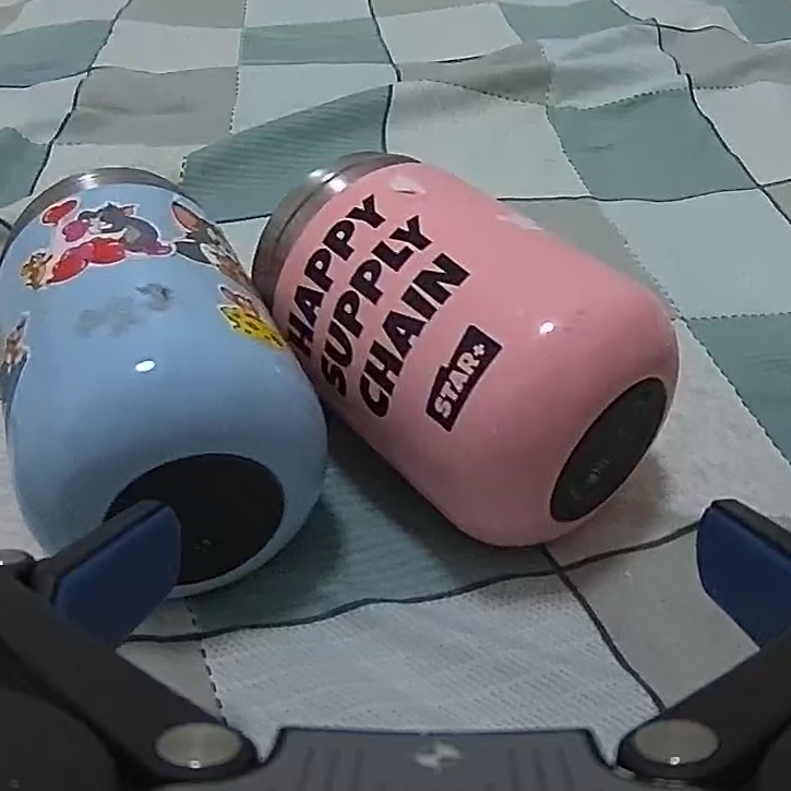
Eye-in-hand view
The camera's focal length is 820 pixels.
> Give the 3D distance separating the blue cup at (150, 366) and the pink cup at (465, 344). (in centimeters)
~7.4cm
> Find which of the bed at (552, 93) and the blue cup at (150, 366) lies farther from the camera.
The bed
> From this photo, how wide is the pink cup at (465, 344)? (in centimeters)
~7.5cm
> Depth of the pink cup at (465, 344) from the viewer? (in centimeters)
~19.5cm
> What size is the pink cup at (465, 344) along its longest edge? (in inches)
~5.1in
